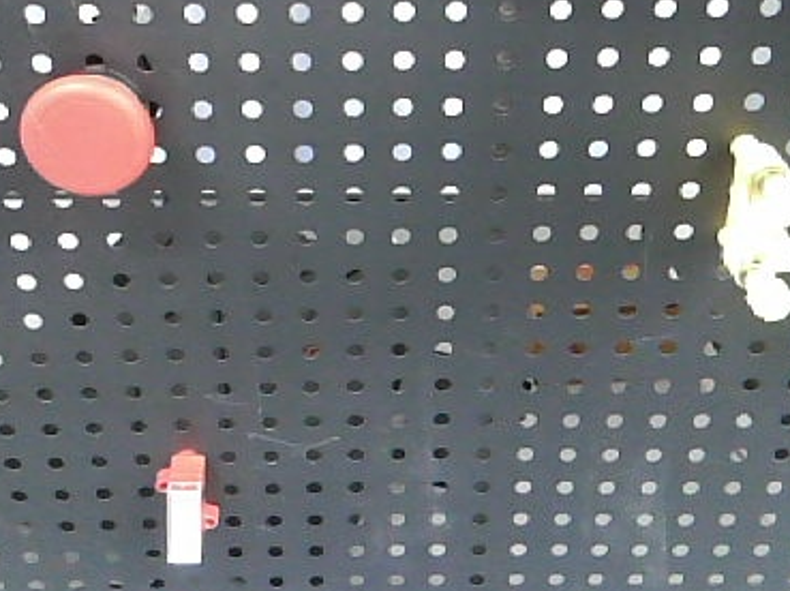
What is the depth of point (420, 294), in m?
0.36
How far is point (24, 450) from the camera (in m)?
0.39
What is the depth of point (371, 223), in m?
0.35
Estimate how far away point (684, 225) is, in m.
0.35
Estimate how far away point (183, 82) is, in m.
0.33
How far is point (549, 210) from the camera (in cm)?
34.9
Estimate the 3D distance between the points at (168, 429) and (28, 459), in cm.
5.4
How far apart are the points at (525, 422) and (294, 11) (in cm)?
17.6
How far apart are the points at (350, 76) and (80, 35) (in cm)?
8.3
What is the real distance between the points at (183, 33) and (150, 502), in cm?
19.0
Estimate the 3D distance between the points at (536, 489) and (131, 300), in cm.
17.0
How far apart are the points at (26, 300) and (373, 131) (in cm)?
13.4
